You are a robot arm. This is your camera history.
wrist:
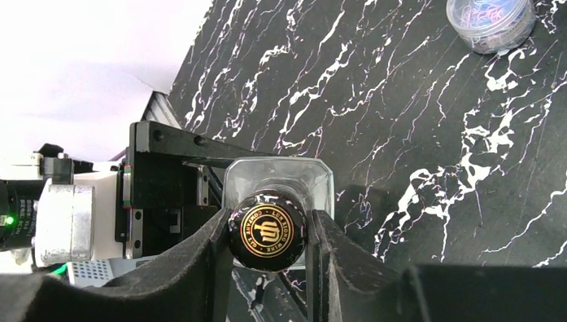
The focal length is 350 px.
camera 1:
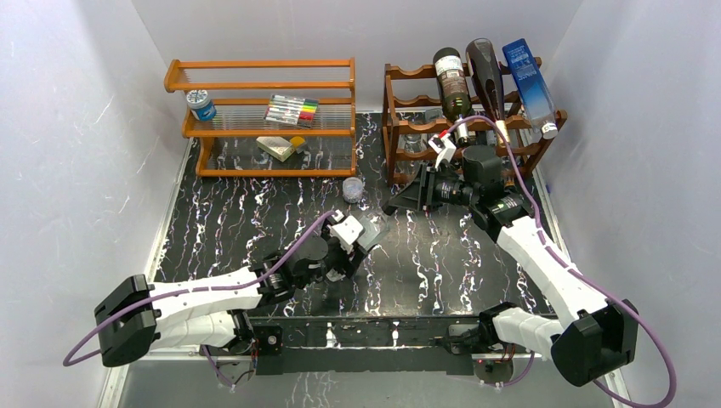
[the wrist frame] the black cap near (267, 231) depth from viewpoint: 12.5 centimetres
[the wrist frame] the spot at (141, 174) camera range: 23.7 centimetres
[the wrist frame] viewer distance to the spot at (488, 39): 29.9 centimetres
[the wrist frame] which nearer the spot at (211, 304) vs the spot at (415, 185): the spot at (211, 304)
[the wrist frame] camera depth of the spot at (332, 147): 43.6 centimetres
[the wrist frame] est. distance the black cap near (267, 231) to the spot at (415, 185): 26.8 centimetres
